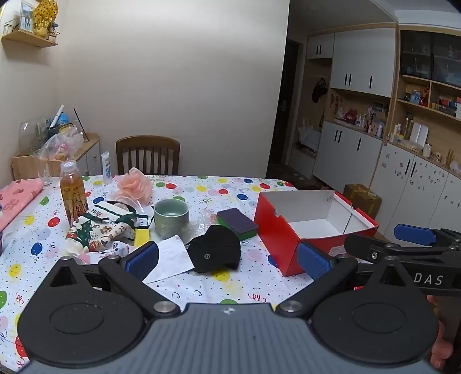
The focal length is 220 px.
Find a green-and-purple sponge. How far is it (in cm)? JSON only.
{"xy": [237, 224], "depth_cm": 55.3}
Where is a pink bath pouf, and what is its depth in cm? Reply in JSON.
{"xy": [135, 185], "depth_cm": 59.3}
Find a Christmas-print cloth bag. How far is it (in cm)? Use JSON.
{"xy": [100, 230], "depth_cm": 42.4}
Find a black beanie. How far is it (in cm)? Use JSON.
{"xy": [214, 252], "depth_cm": 44.9}
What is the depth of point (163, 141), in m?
1.341
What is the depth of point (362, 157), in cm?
201.7
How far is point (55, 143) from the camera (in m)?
0.773
